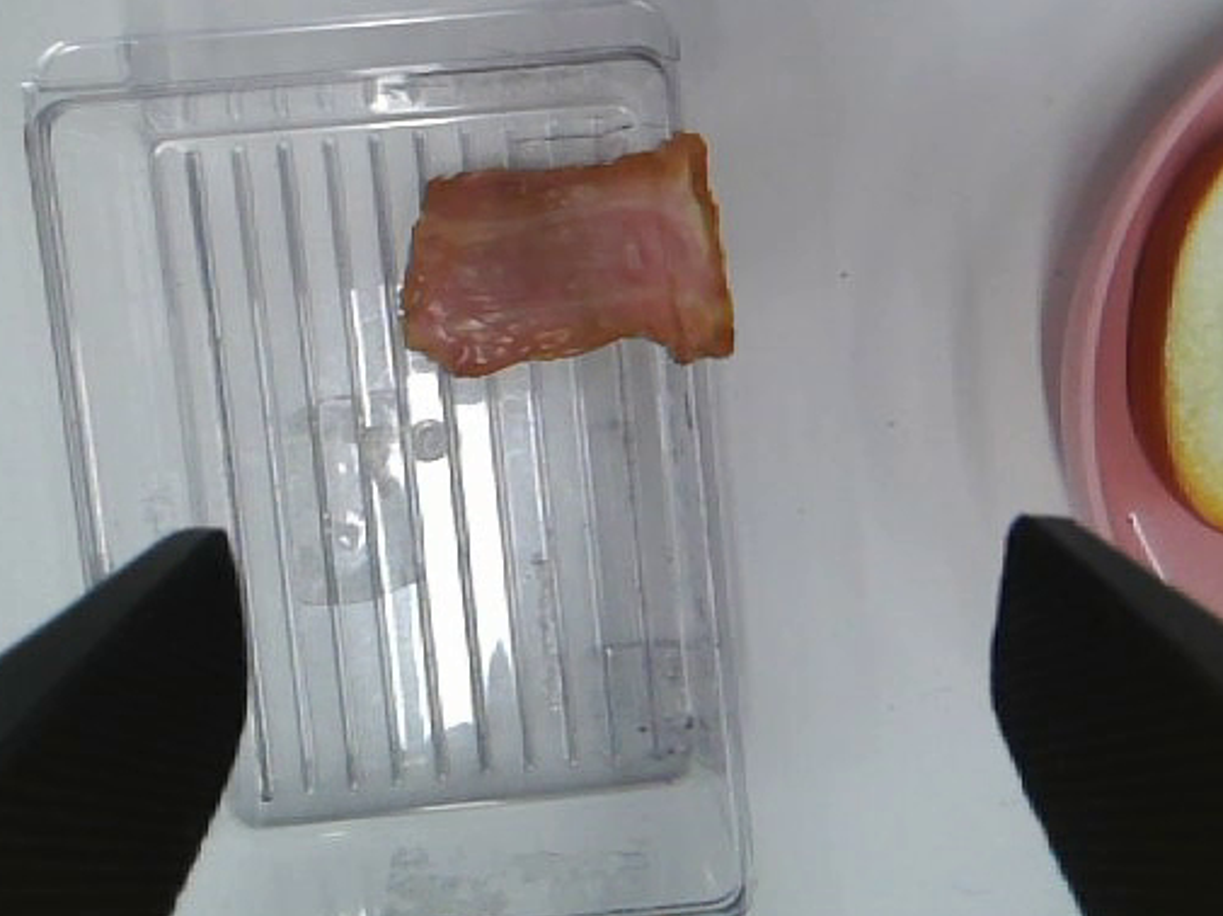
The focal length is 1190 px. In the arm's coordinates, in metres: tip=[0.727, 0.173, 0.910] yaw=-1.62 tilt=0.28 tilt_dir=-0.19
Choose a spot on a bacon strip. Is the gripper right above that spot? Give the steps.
Bacon strip: at (538, 262)
Going straight down, the gripper lands at: (576, 360)
Gap right in the image ≈ -0.009 m
Gap up in the image ≈ 0.024 m
Image right, in the arm's axes = (cos(yaw), sin(yaw)) = (cos(-1.62), sin(-1.62)) = (-0.049, -0.999)
Image up, in the arm's axes = (-sin(yaw), cos(yaw)) = (0.999, -0.049)
Move = gap right × image right + gap up × image up = -0.009 × (-0.049, -0.999) + 0.024 × (0.999, -0.049) = (0.024, 0.008) m
Goal = tip + move = (0.727, 0.173) + (0.024, 0.008) = (0.751, 0.181) m
Length of the move = √(0.024² + 0.008²) = 0.025 m
Lined up (within 0.02 m)? 0.025 ≥ 0.02, so no
